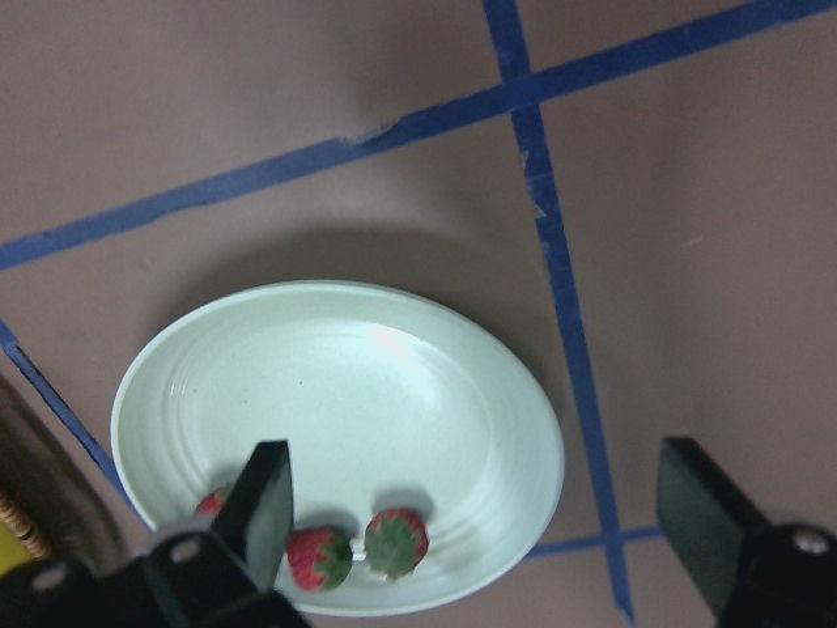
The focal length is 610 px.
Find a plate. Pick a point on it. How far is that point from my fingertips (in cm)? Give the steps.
Where the fingertips would meet: at (472, 460), depth: about 15.9 cm
Plate: at (394, 380), depth: about 25.9 cm
Ahead = object depth - fingertip depth = 25.9 - 15.9 = 10.0 cm
Right of the fingertips: about -2.6 cm
Down from the fingertips: about -1.0 cm
Distance = sqrt(ahead^2 + right^2 + down^2) = sqrt(10.0^2 + (-2.6)^2 + (-1.0)^2) = 10.4 cm
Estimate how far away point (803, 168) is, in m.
0.215
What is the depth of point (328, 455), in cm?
28.6
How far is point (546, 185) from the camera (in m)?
0.220
